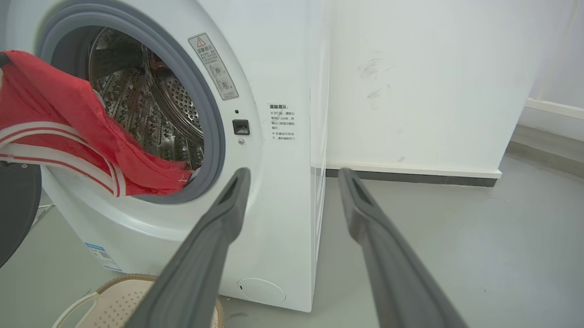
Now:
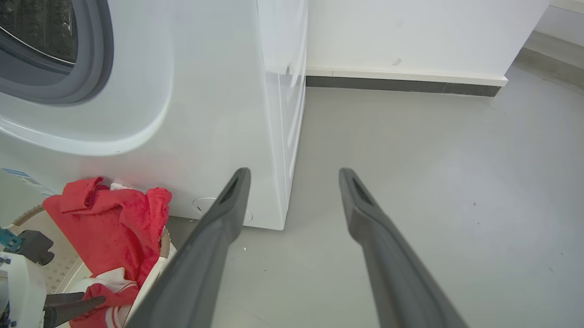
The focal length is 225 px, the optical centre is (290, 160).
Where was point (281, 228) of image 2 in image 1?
[309, 309]
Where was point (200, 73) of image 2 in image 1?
[274, 197]
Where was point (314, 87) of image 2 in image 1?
[333, 178]
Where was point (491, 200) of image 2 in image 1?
[502, 286]
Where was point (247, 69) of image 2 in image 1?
[302, 197]
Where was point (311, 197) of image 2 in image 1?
[335, 281]
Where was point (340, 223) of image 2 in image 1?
[363, 307]
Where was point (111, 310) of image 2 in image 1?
out of view
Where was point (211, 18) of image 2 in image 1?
[287, 174]
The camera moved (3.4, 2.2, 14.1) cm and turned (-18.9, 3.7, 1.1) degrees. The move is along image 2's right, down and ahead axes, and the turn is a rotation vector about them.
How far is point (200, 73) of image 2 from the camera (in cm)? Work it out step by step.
Same point in image 1: (274, 197)
Lens distortion: small
With the camera's turn undone = (274, 197) rotated by (18.9, -3.7, -1.1) degrees = (259, 123)
Disparity in x = 259 - 200 = 59 px
Pixels from centre = 259 - 290 = -31 px
Depth = (focal length · move right - pixels from centre · move ahead) / disparity = (225 · 3.4 - (-31) · 14.1) / 59 = (765 - (-437.1)) / 59 = 1202.1 / 59 = 20.4 cm
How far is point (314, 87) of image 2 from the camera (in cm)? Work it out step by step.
Same point in image 1: (333, 178)
Lens distortion: small
With the camera's turn undone = (333, 178) rotated by (18.9, -3.7, -1.1) degrees = (319, 102)
Disparity in y = 102 - 87 = 15 px
Pixels from centre = 102 - 160 = -58 px
Depth = (focal length · move down - pixels from centre · move ahead) / disparity = (225 · 2.2 - (-58) · 14.1) / 15 = (495 - (-817.8)) / 15 = 1312.8 / 15 = 87.5 cm
